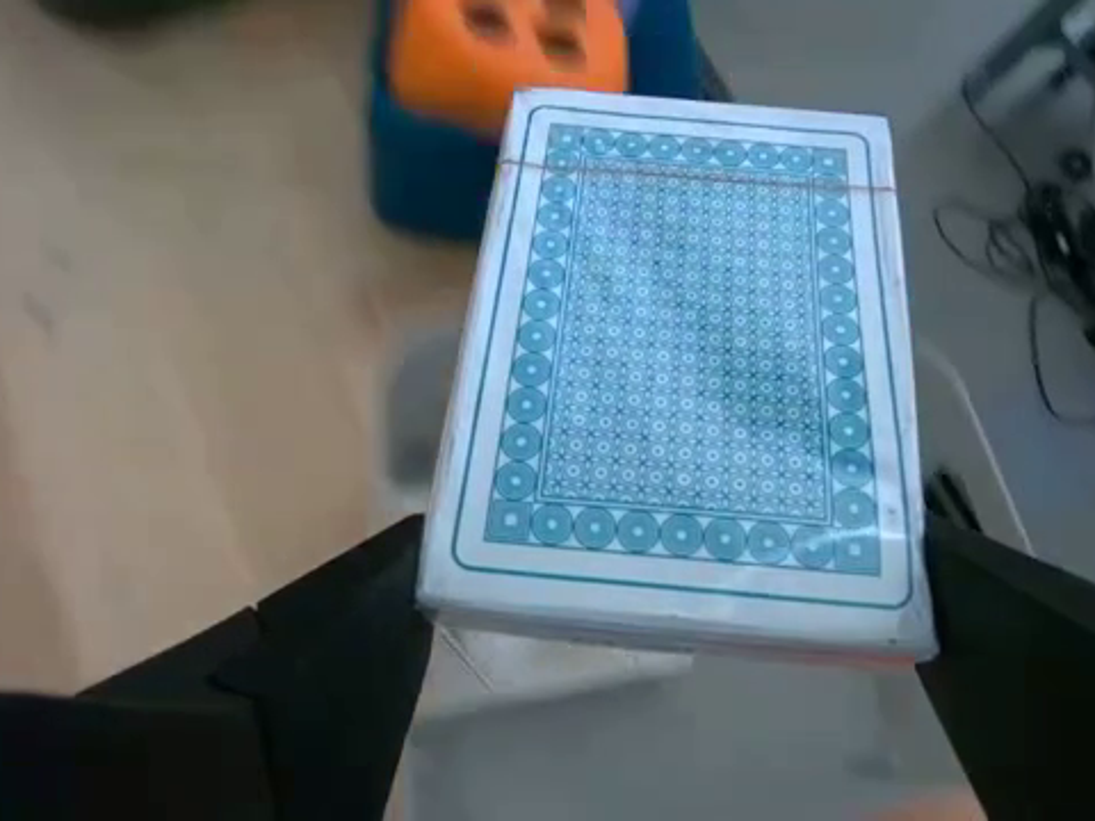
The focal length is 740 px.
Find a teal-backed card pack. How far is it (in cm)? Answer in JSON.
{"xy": [674, 505], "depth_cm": 9.7}
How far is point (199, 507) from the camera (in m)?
0.22
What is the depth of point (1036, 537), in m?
1.56
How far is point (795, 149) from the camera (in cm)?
12.4
